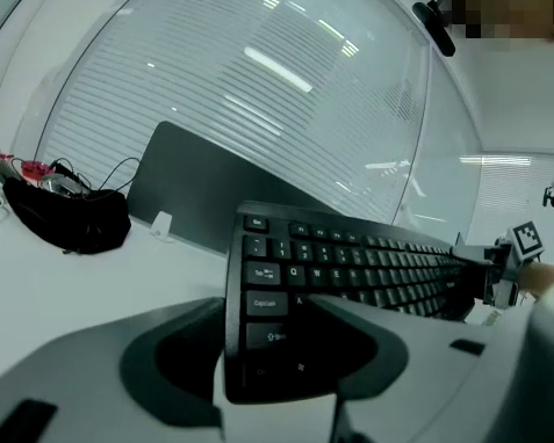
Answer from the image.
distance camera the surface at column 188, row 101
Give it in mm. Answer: 354 mm
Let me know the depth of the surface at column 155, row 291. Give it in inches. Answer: 8.0 in
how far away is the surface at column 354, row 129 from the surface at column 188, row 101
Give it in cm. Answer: 52.6 cm
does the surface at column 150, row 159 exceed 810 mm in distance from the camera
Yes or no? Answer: No
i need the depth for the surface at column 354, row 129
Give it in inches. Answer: 21.3 in
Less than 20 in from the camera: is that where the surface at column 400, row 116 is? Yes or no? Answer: No
